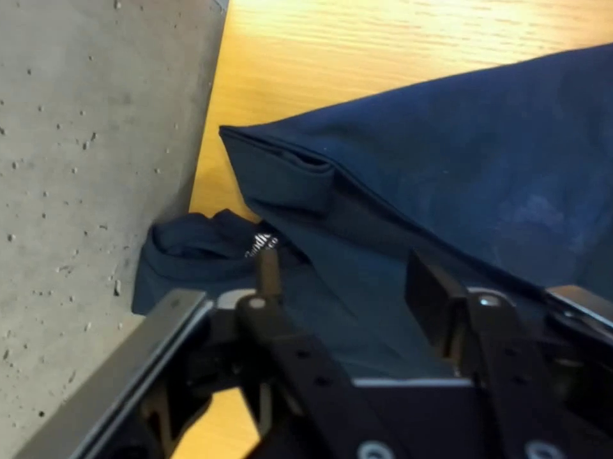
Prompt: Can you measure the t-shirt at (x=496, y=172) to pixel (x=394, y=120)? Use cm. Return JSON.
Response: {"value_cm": 5.7}

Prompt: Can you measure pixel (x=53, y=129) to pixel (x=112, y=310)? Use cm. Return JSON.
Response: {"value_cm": 12.1}

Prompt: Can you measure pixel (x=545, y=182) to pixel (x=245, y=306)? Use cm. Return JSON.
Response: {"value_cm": 18.1}

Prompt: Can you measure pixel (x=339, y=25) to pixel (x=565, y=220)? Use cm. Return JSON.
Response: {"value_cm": 16.6}

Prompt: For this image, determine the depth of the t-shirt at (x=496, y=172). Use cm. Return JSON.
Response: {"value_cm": 24.3}

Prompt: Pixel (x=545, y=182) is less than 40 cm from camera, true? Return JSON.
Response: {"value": true}

